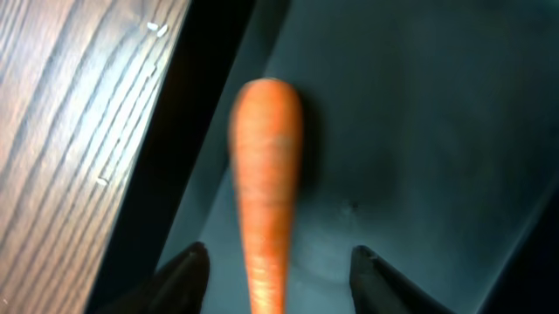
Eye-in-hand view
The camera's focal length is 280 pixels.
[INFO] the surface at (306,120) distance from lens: 141 mm.
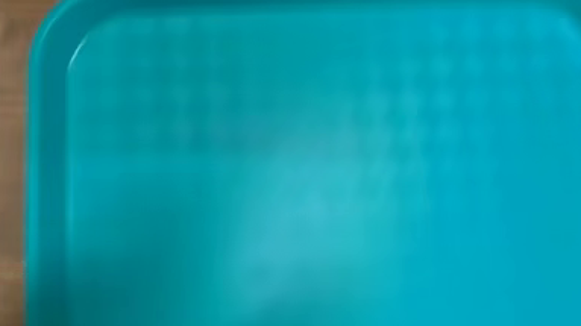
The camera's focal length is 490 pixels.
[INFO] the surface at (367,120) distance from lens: 255 mm.
